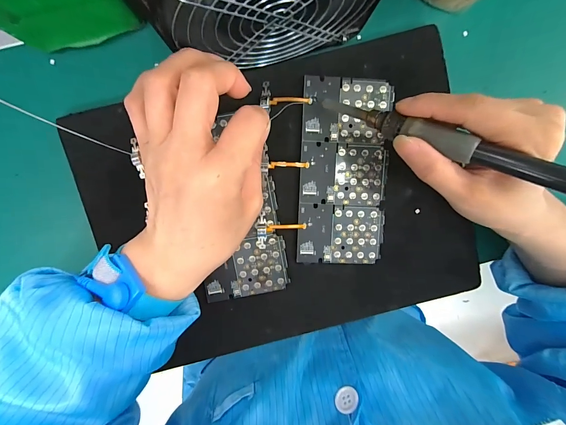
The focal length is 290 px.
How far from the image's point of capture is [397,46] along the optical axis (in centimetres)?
25.6

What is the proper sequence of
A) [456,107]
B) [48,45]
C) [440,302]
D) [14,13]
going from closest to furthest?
[456,107] → [14,13] → [48,45] → [440,302]

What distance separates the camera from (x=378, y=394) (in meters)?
0.23

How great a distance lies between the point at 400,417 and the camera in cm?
21.1

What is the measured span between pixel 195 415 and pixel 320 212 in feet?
0.68

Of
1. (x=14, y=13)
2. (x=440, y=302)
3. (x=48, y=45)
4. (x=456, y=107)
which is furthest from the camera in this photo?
(x=440, y=302)

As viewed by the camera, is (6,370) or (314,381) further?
(314,381)

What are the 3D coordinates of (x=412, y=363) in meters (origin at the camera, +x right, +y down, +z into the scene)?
(0.110, 0.128, 0.242)

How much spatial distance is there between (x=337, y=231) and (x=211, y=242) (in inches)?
5.22

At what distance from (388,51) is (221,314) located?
288 mm

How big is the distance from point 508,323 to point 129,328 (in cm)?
37.2

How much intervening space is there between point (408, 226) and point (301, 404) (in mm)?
184

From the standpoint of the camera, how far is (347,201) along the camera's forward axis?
0.26 metres

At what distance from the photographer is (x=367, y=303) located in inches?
11.03

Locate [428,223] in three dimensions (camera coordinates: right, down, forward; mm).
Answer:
(141, 11, 276)

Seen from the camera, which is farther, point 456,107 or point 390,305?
point 390,305

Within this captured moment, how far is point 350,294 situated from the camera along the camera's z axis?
0.28 meters

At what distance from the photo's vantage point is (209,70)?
0.14 m

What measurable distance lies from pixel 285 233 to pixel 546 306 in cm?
23.4

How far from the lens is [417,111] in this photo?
0.18 meters

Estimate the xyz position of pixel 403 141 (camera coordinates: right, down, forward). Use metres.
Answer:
(0.077, -0.046, 0.183)

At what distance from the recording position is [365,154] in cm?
26.0

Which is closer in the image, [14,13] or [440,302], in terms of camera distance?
[14,13]
